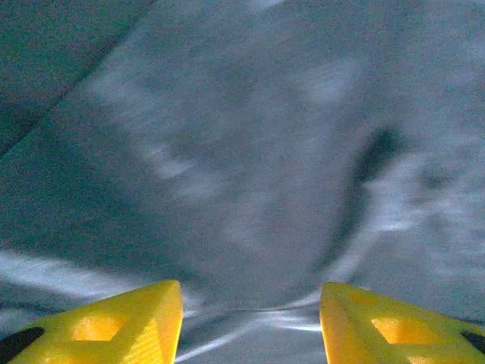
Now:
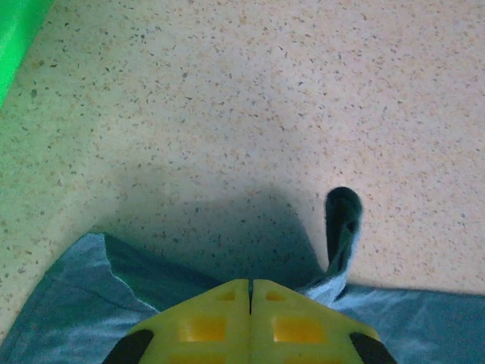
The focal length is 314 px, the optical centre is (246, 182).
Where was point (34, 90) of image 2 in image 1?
out of view
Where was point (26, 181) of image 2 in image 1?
out of view
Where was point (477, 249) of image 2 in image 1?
out of view
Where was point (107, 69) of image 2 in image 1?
out of view
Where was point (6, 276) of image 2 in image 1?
out of view
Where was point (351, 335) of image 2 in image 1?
on the gripper
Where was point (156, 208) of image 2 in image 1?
out of view
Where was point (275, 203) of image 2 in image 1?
out of view
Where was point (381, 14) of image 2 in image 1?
out of view
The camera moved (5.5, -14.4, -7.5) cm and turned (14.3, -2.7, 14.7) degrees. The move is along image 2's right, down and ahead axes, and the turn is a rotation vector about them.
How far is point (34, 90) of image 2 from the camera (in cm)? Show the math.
Same point in image 1: out of view, so can't triangulate
Estimated depth ≈ 19.1 cm
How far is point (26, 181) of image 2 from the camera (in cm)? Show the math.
Same point in image 1: out of view, so can't triangulate
Estimated depth ≈ 19.0 cm
